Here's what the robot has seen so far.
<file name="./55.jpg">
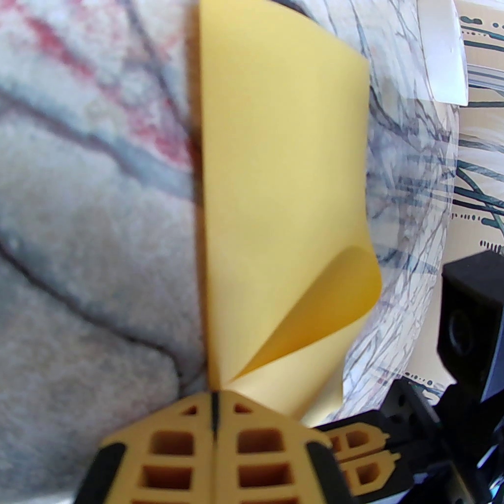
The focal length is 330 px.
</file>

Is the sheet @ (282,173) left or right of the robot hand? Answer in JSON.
{"value": "right"}
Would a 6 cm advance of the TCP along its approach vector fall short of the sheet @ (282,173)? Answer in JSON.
{"value": false}
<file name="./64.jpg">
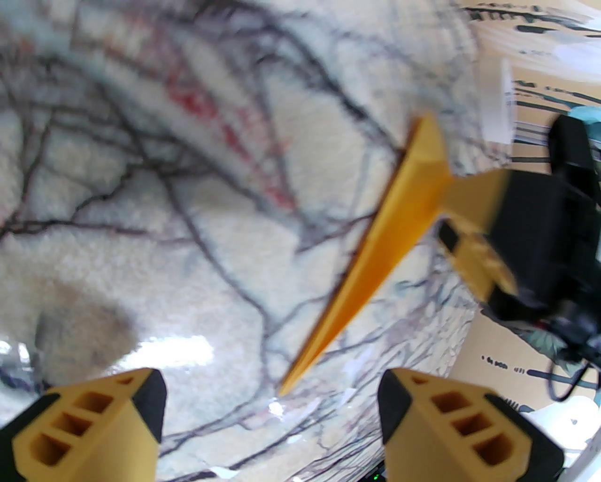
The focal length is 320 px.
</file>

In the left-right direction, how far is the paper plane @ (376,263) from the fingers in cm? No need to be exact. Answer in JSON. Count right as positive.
{"right_cm": 7}
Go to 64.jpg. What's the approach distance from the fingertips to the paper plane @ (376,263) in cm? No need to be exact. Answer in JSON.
{"value_cm": 8}
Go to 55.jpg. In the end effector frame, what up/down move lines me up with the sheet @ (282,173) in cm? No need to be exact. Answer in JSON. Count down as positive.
{"down_cm": -6}
